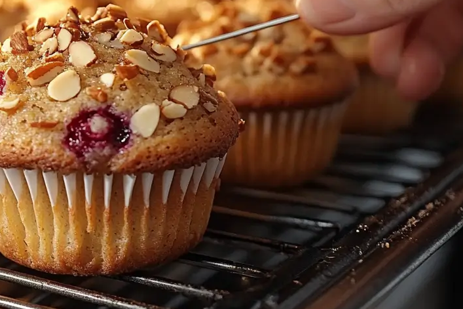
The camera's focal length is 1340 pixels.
What's the distance to the spot at pixel (141, 164) from the camera position, in centimetres?
31.1
What's the distance from my viewpoint to the thin metal skewer at (242, 31), in centimetres?
37.1
Not the pixel distance, the real one: how far is the thin metal skewer at (242, 31) from the spot at pixel (417, 82), in centimetres?
8.2
